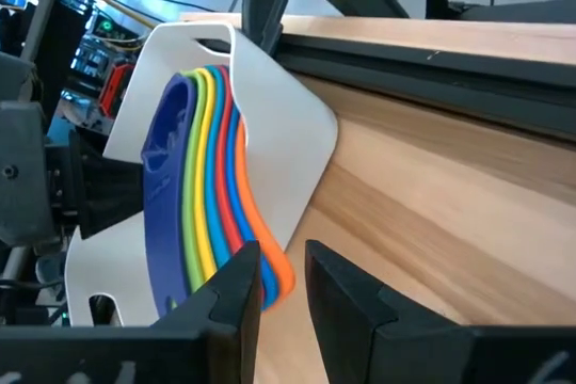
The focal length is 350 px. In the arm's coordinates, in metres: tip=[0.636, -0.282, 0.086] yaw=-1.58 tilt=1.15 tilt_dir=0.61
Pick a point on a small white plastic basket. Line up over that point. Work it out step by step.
Small white plastic basket: pixel (290, 121)
Going straight down, the gripper lands at: (401, 281)
Error right in the image ~ -0.018 m
Error up in the image ~ 0.075 m
Image right, in the arm's axes = (cos(yaw), sin(yaw)) = (cos(-1.58), sin(-1.58)) = (-0.009, -1.000)
Image up, in the arm's axes = (-sin(yaw), cos(yaw)) = (1.000, -0.009)
Move = error right * image right + error up * image up = -0.018 * (-0.009, -1.000) + 0.075 * (1.000, -0.009) = (0.075, 0.017) m
Goal = tip + move = (0.636, -0.282) + (0.075, 0.017) = (0.711, -0.265) m
Distance to move = sqrt(0.075**2 + 0.017**2) = 0.077 m
Lined up to begin with (within 0.02 m)? 0.077 >= 0.02, so no
